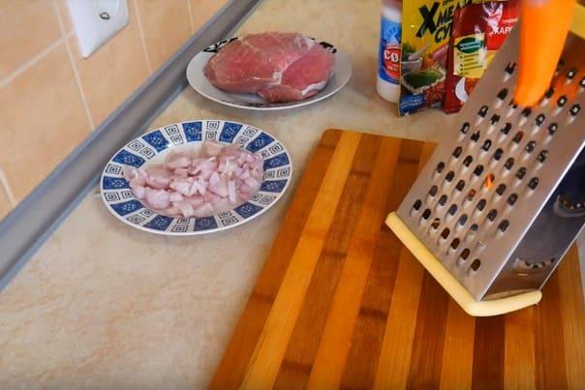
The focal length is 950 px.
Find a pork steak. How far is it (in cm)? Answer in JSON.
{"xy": [271, 67], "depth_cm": 101.7}
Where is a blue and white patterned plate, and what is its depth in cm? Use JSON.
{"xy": [193, 141], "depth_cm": 95.5}
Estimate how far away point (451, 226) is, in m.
0.80
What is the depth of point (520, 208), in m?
0.76
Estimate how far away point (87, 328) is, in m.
0.79
